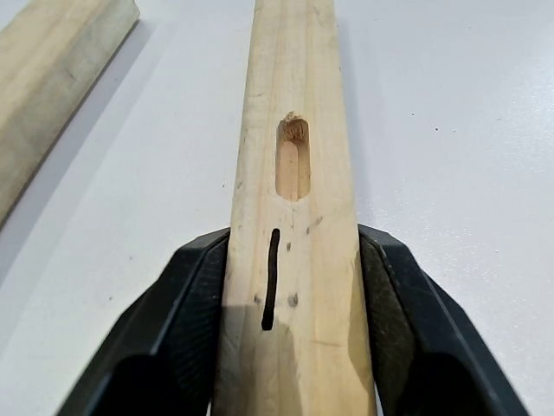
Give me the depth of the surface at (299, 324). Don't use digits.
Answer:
Seventy-three millimetres
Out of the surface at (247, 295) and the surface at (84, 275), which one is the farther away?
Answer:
The surface at (84, 275)
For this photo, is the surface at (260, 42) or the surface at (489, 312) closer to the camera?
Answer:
The surface at (489, 312)
